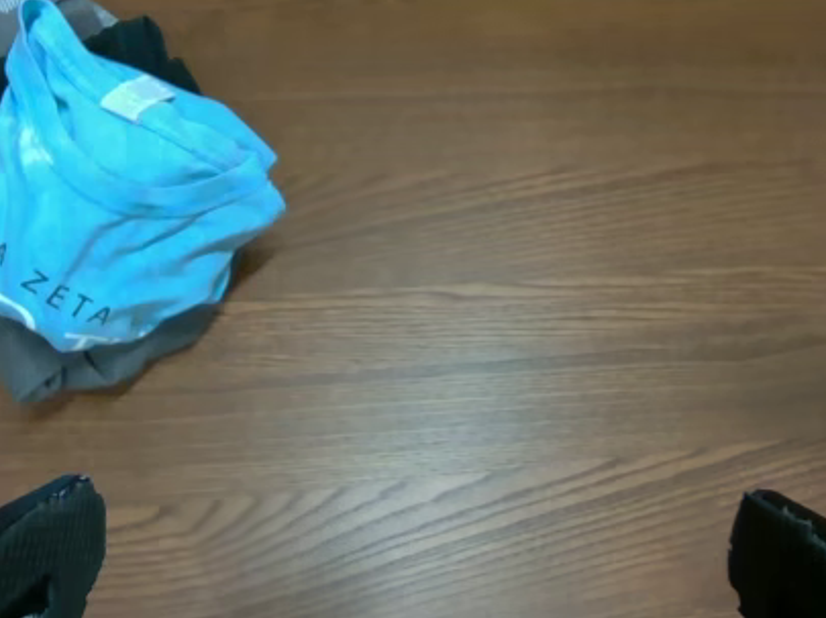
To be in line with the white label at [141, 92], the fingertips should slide 19.0 centimetres to the left.
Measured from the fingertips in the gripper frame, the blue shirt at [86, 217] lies 20.9 centimetres to the left, 7.3 centimetres down and 31.3 centimetres forward.
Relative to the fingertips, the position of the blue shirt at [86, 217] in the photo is higher.
